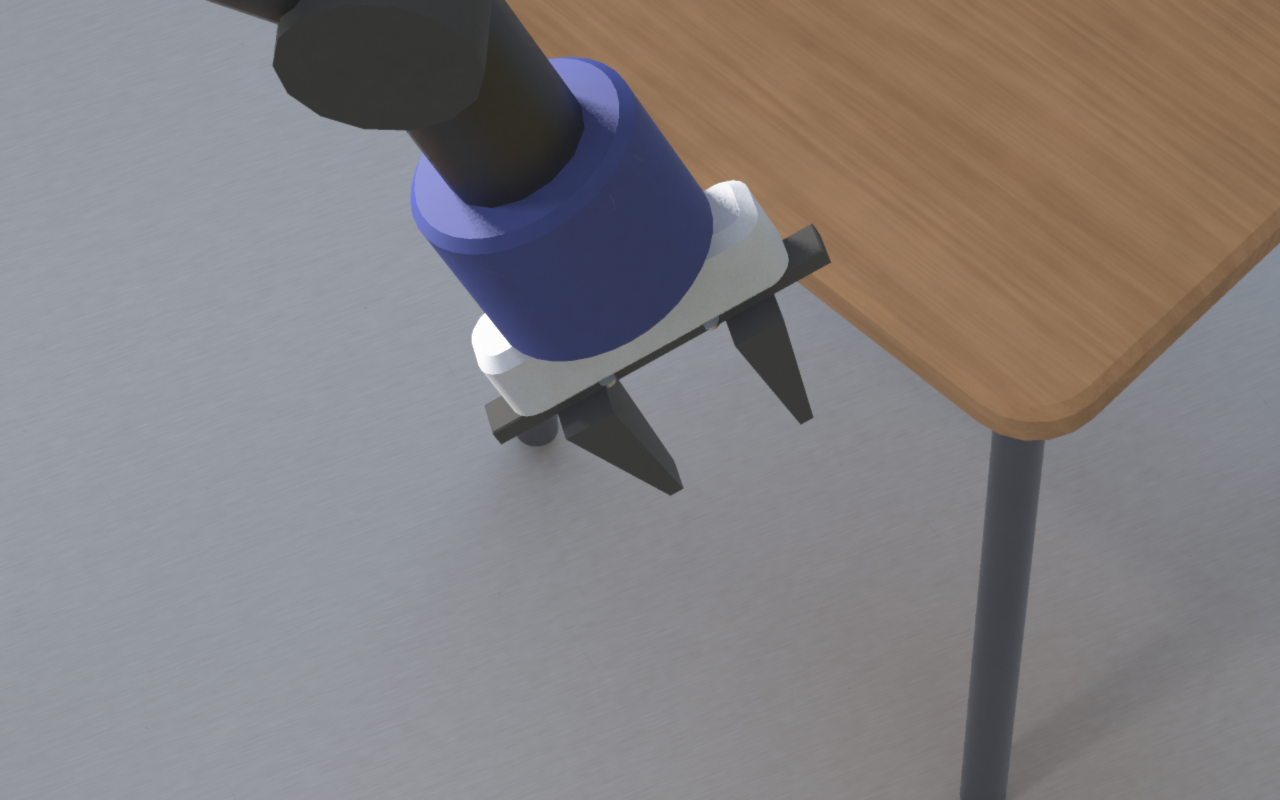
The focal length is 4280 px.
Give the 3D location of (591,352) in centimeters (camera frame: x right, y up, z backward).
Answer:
(-1.3, 1.3, -117.2)

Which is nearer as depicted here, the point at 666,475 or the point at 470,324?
the point at 666,475

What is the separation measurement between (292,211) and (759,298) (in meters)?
1.644

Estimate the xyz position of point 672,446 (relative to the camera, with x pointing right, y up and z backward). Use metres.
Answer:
(0.021, -0.030, -2.725)

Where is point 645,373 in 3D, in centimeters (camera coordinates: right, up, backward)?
(0.4, 1.7, -275.4)

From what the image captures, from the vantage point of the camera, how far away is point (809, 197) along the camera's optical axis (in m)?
2.265

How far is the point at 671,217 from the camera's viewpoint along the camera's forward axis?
1162 millimetres

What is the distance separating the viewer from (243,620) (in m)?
2.664

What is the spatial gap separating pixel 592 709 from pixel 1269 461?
18.14 inches

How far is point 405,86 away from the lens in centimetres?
110.5

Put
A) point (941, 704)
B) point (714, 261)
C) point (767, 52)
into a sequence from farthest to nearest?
point (941, 704) > point (767, 52) > point (714, 261)

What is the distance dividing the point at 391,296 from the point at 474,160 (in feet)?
5.442

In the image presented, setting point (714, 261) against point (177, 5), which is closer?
point (714, 261)

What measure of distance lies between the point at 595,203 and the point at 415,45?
7.7cm

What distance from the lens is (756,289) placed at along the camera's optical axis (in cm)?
119.7

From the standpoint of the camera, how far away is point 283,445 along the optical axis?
2.732 m

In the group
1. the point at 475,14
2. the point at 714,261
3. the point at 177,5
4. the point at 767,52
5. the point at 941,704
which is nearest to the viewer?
the point at 475,14

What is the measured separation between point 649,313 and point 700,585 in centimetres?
151.0

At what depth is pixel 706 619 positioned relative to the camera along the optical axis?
265.7 cm

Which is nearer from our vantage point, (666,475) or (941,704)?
(666,475)

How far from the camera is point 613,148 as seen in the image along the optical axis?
3.750 feet

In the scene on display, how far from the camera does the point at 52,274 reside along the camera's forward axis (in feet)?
9.205

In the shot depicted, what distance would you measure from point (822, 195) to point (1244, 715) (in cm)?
53.4
